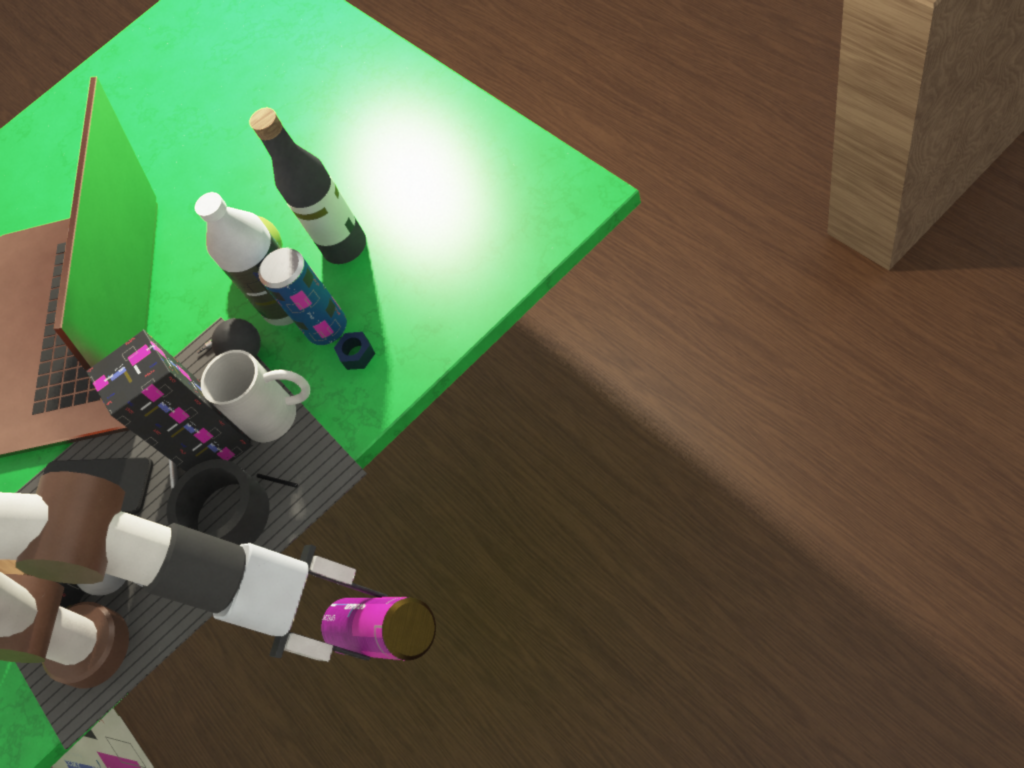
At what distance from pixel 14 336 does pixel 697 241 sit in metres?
1.353

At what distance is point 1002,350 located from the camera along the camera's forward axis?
185.7 centimetres

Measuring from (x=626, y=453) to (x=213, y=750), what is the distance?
95.4 cm

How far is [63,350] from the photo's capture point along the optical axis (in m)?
1.263

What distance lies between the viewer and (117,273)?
1.176 m

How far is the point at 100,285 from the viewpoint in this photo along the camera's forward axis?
1.117 metres

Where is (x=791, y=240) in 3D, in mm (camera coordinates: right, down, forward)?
(581, -298, 2072)

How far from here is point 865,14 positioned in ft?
4.984

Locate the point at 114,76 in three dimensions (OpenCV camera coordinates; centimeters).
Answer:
(-60.5, -46.8, 151.9)

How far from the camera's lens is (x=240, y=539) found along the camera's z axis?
106.6cm

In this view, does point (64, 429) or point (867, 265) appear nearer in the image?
point (64, 429)

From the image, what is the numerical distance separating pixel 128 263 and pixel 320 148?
299 mm

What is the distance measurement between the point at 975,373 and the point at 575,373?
75.5 centimetres

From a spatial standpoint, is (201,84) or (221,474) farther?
(201,84)

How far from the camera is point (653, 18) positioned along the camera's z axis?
2.456m

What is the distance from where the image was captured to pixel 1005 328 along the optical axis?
6.153 feet

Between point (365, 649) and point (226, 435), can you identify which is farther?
point (226, 435)
